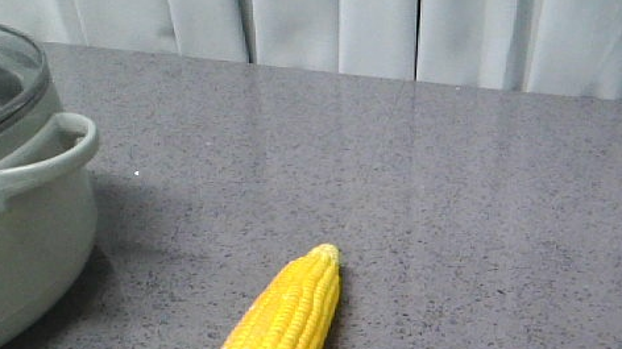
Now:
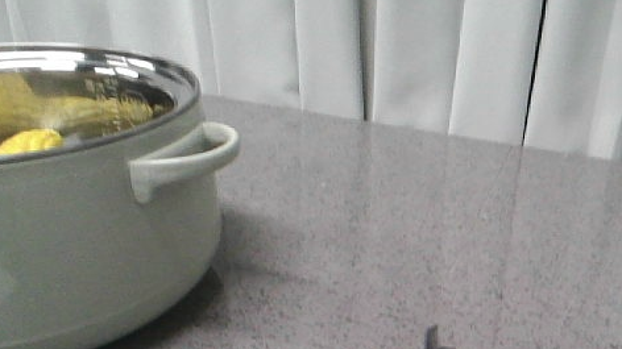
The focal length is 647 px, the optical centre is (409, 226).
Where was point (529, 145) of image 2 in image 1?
[421, 80]
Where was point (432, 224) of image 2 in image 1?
[326, 179]
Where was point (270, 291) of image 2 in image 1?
[159, 273]
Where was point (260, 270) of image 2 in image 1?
[146, 250]
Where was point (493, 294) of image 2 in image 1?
[388, 249]
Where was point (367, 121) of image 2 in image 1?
[252, 64]
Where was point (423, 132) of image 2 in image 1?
[313, 72]
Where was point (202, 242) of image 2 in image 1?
[75, 236]
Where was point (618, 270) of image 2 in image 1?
[507, 211]
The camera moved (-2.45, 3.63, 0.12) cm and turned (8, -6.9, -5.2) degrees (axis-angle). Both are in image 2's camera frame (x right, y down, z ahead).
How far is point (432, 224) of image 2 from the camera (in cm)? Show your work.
In image 1: (326, 179)
Lens distortion: small
Without the rotation = (326, 179) rotated by (-8, 6.9, 5.2) degrees = (405, 266)
Disparity in y = 266 - 224 = 42 px
Pixels from centre = 266 - 226 = 40 px
Depth = (focal length * move down - pixels from centre * move ahead) / disparity = (647 * 3.63 - 40 * 0.12) / 42 = (2348.61 - 4.8) / 42 = 2343.81 / 42 = 55.8 cm
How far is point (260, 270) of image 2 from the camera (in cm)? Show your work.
In image 1: (146, 250)
Lens distortion: small
Without the rotation = (146, 250) rotated by (-8, 6.9, 5.2) degrees = (225, 319)
Disparity in y = 319 - 270 = 49 px
Pixels from centre = 319 - 226 = 93 px
Depth = (focal length * move down - pixels from centre * move ahead) / disparity = (647 * 3.63 - 93 * 0.12) / 49 = (2348.61 - 11.16) / 49 = 2337.45 / 49 = 47.7 cm
